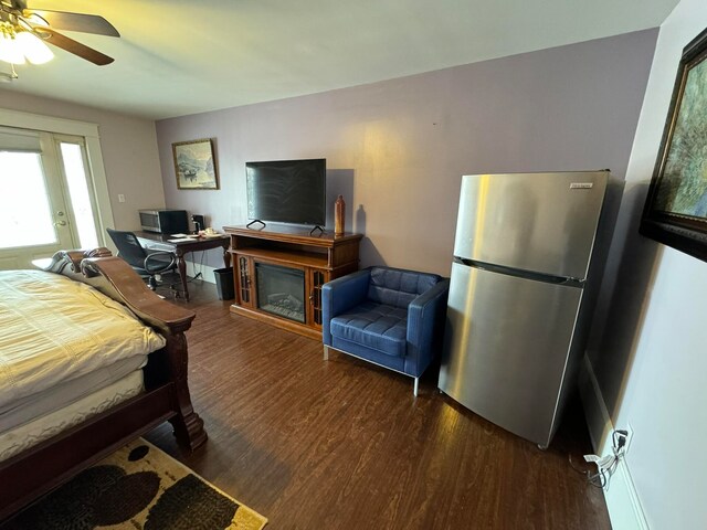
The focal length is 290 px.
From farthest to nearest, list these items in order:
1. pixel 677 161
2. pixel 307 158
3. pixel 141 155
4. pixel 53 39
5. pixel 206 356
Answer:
1. pixel 141 155
2. pixel 307 158
3. pixel 206 356
4. pixel 53 39
5. pixel 677 161

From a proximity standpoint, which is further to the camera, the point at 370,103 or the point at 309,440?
the point at 370,103

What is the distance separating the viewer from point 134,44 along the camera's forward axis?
200 centimetres

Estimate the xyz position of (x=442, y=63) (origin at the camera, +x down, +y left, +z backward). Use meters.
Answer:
(-1.54, -0.68, -2.19)

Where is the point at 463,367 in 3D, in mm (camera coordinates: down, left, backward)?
(657, -706, -1841)

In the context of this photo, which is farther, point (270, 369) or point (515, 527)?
point (270, 369)

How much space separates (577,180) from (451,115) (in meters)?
1.29

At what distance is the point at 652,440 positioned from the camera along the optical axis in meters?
1.11

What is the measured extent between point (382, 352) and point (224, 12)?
90.6 inches

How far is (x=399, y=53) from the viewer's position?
204 cm

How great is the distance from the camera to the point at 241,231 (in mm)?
3129

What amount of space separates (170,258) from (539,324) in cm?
419

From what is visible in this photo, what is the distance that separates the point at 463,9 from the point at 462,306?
1659mm

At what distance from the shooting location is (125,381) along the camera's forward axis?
4.45ft

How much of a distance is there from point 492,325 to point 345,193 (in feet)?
6.20

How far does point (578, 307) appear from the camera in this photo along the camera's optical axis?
1406 millimetres

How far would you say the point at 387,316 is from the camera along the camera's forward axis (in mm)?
2332

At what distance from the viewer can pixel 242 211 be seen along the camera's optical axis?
12.5ft

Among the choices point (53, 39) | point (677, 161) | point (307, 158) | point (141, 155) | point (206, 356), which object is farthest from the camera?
point (141, 155)

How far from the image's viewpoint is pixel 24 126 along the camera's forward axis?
323 centimetres

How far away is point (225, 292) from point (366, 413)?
2630 mm

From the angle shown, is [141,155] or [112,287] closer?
[112,287]

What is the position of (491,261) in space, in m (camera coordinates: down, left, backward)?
(-0.02, -0.79, -1.64)
